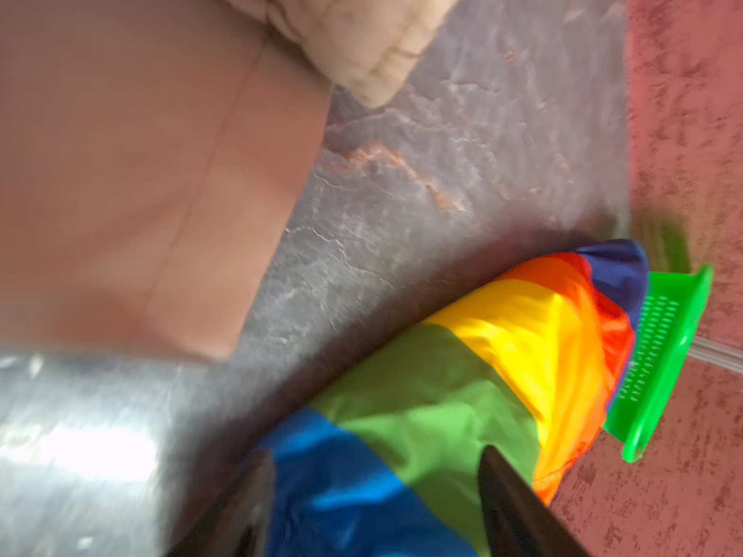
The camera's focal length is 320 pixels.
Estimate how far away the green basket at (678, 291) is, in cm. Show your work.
Physical size ≈ 23.0 cm
Edges: (625, 460), (682, 273)
Size in pixels = √((682 − 625)² + (460 − 273)²) = 195 px
Depth = focal length × physical size / size in pixels = 320 × 23.0 / 195 = 37.7 cm
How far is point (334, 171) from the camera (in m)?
0.133
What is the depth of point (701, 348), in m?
0.676
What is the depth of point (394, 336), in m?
0.187
